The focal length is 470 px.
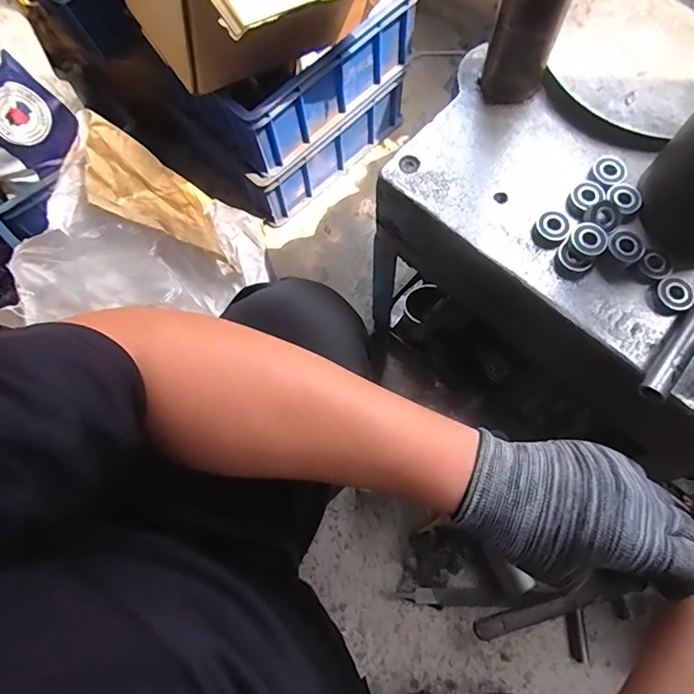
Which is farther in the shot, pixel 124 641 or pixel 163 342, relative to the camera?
pixel 163 342

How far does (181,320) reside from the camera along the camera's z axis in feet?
1.037

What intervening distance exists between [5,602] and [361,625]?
672mm

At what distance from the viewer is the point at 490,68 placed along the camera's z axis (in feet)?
1.661

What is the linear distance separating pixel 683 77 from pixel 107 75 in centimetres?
91.7

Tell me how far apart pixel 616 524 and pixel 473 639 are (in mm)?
615

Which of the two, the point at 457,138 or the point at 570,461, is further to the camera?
the point at 457,138

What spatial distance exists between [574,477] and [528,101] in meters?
0.425

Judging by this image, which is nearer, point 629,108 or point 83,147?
point 629,108

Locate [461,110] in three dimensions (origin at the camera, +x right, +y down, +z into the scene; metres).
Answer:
(0.127, -0.258, 0.518)

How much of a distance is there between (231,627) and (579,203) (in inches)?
18.58

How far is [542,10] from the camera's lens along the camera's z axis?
0.430m

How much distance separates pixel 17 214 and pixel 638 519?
1.029 metres

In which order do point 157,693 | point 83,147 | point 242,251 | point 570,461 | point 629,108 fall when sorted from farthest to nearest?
point 242,251
point 83,147
point 629,108
point 570,461
point 157,693

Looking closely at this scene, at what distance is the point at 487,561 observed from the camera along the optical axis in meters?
0.740

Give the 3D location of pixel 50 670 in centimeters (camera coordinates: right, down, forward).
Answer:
(-12.3, 13.5, 20.3)

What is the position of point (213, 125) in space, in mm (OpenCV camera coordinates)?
(-241, -404, 896)

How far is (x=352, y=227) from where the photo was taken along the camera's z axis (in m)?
0.991

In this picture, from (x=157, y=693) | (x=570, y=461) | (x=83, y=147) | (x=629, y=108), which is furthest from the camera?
(x=83, y=147)

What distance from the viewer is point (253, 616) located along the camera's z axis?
32.1 centimetres

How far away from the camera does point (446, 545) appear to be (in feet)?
2.513

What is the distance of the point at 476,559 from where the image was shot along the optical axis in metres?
0.747

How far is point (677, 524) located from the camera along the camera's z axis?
268 mm
